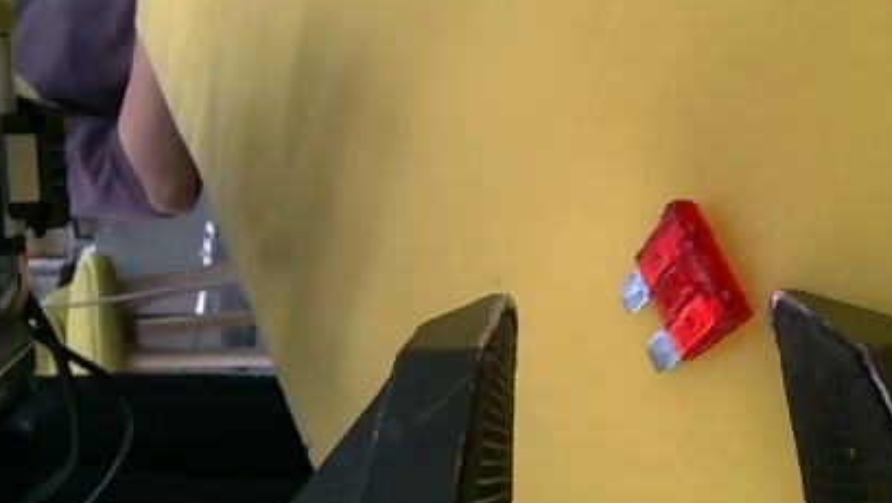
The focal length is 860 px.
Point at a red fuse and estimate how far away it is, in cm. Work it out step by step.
Position in the image: (691, 281)
Opposite edges: (652, 234), (709, 349)
Size in pixels = √((709 − 652)² + (349 − 234)²) = 128 px
True size ≈ 1.9 cm
Depth = focal length × true size / size in pixels = 860 × 1.9 / 128 = 12.8 cm
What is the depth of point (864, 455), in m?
0.074
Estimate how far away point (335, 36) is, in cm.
24.6
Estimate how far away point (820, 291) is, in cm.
10.5
